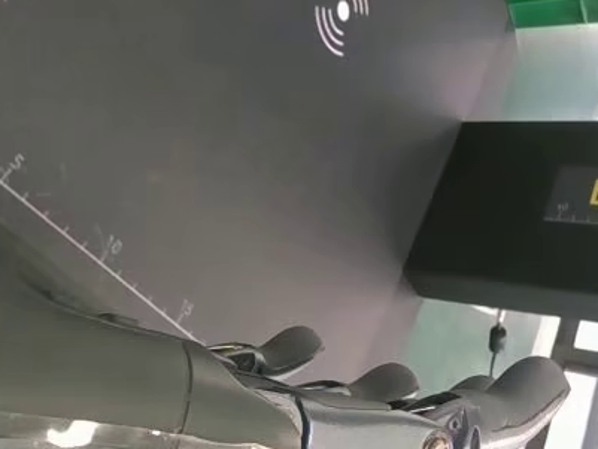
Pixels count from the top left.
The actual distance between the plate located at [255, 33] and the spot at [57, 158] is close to twelve centimetres.
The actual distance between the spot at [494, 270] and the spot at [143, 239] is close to twenty-two centimetres.
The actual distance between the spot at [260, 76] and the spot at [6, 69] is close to twelve centimetres.
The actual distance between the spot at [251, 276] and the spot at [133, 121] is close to ten centimetres.
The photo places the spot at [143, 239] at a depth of twenty-seven centimetres.
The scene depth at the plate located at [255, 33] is thirty-one centimetres.
